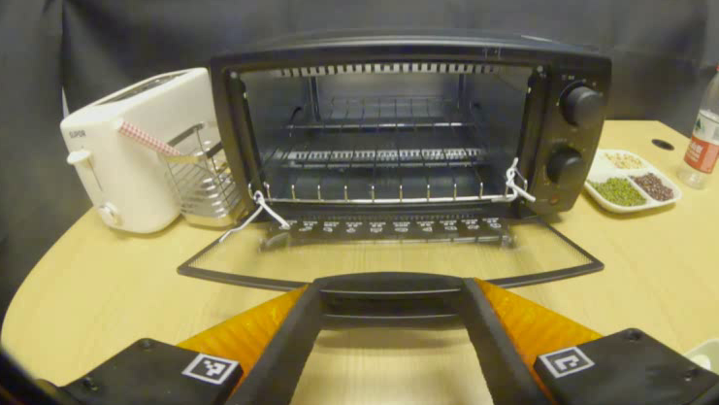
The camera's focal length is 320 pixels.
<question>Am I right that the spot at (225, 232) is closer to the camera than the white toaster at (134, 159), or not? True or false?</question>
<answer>false</answer>
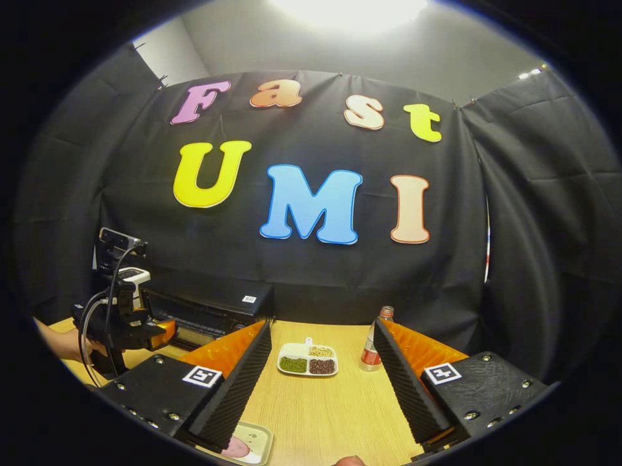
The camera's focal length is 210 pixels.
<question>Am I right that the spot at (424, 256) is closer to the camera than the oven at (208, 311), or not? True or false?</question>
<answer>false</answer>
